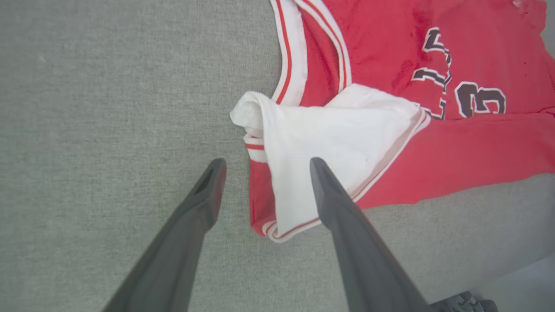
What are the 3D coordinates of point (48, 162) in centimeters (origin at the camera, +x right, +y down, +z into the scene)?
(-15.0, 1.0, 13.3)

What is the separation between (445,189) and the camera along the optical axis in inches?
8.08

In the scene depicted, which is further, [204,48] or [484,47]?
[484,47]

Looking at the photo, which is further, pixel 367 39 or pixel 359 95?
pixel 367 39

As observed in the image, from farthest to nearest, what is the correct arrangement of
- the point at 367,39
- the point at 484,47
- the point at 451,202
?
the point at 484,47 > the point at 451,202 > the point at 367,39

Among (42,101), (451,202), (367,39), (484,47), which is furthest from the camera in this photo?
(484,47)

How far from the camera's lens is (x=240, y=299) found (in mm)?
158

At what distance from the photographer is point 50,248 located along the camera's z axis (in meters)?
0.13

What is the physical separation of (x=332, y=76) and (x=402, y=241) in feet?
0.55

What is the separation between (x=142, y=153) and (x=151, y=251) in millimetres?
105

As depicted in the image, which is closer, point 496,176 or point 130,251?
point 130,251

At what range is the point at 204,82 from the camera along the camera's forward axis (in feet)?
0.53

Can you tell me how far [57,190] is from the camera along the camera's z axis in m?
0.13

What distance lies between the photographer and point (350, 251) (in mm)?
63

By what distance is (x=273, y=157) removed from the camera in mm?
137

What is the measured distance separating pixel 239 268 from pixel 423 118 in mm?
186

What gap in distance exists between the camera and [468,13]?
24.6 centimetres

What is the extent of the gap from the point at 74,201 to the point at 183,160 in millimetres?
73

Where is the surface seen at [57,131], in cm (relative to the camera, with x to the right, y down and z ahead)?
(-14.6, -1.0, 13.6)

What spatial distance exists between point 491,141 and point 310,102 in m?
0.21

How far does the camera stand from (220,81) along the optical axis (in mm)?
164

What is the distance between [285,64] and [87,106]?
0.15m

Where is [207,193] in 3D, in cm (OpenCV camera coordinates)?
(-2.7, 1.8, 8.5)
